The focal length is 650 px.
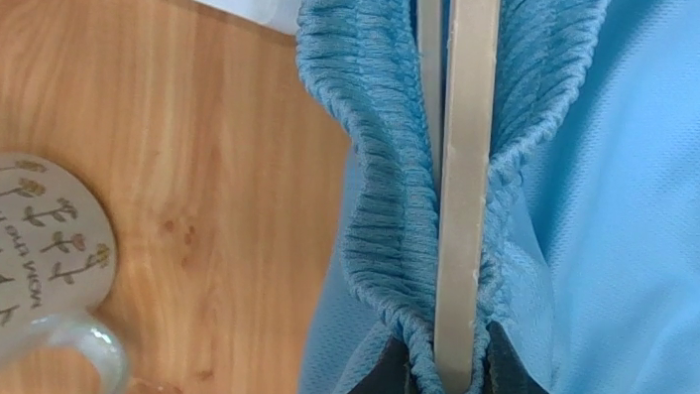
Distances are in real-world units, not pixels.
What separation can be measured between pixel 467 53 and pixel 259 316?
247 mm

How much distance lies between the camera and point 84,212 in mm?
310

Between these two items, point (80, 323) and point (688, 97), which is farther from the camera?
point (80, 323)

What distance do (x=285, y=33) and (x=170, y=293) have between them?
5.42 inches

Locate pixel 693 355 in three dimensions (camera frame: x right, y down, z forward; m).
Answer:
(0.144, 0.066, 0.246)

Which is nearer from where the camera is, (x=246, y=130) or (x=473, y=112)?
(x=473, y=112)

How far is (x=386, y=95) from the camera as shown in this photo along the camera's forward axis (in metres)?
0.129

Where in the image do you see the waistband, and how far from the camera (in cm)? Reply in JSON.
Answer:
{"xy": [381, 176], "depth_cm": 12.3}

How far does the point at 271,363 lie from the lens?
0.326m

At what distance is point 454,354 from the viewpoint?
105 mm

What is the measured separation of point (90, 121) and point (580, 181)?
0.223 m

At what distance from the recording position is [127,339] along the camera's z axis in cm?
34.2

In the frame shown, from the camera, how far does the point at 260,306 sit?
1.054 ft

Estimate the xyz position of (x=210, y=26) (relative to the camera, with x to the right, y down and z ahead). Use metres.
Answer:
(-0.058, -0.073, 0.300)

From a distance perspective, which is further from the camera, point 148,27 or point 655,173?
point 148,27

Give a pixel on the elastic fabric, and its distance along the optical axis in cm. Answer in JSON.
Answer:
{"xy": [379, 115], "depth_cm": 12.8}

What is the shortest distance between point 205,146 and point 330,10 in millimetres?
189

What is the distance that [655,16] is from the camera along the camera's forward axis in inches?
8.55

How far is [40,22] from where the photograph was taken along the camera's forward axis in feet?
1.043
